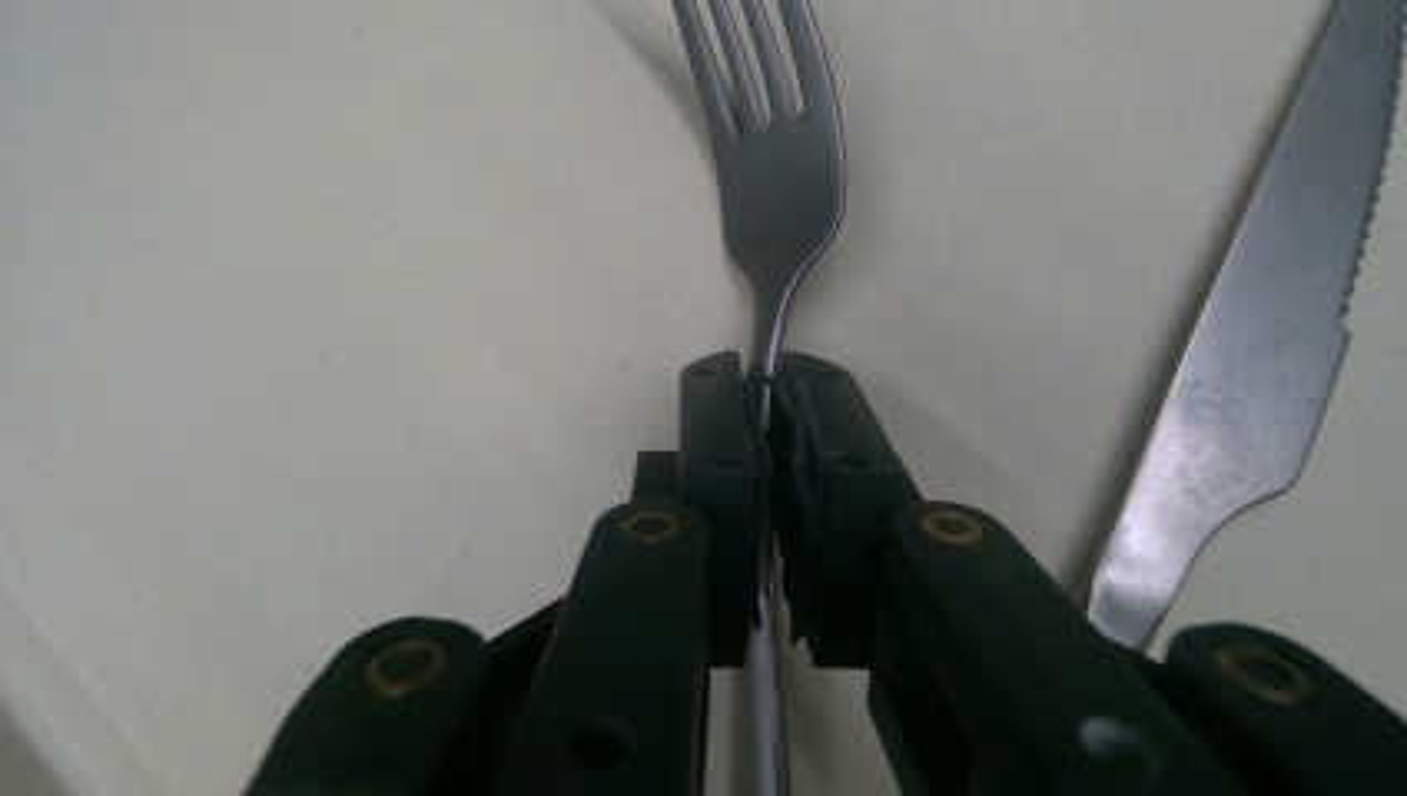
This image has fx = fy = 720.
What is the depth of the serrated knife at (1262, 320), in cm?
10.1
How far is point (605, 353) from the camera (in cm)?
12.0
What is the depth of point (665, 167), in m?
0.123
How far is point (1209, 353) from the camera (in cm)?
10.8
